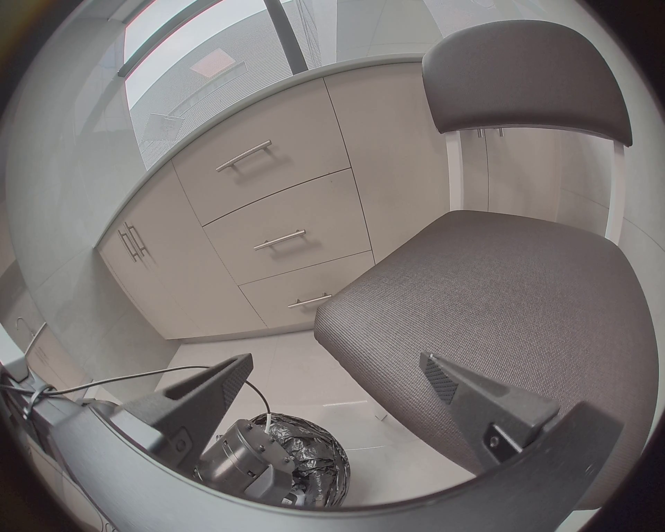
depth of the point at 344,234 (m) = 0.47
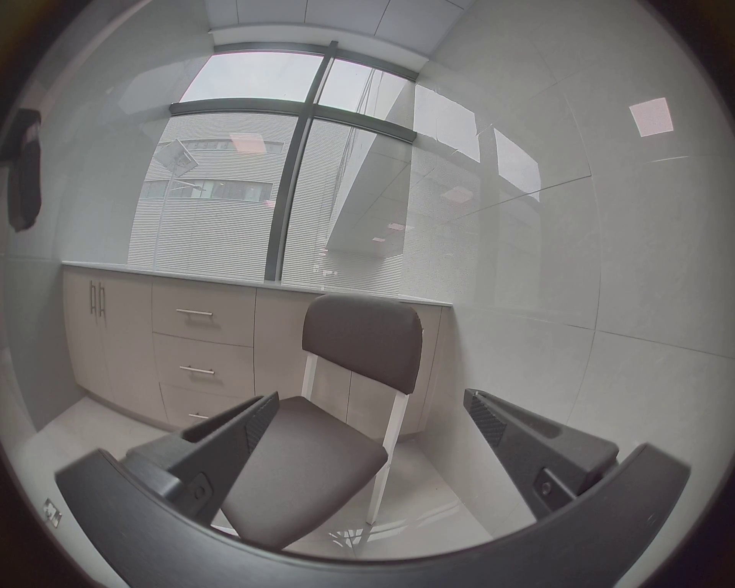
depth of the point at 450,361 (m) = 0.80
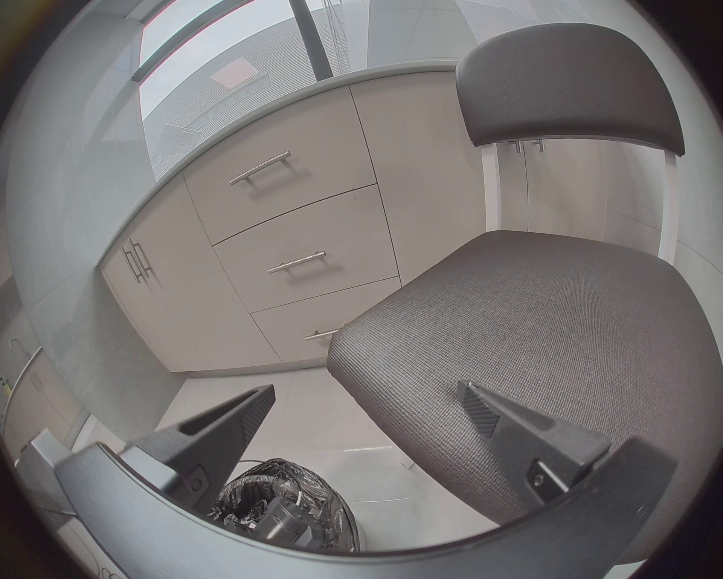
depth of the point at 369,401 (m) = 0.11
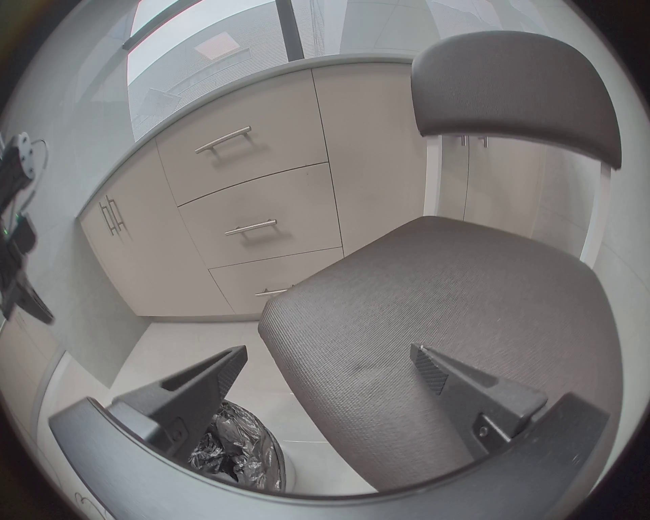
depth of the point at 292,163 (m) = 0.37
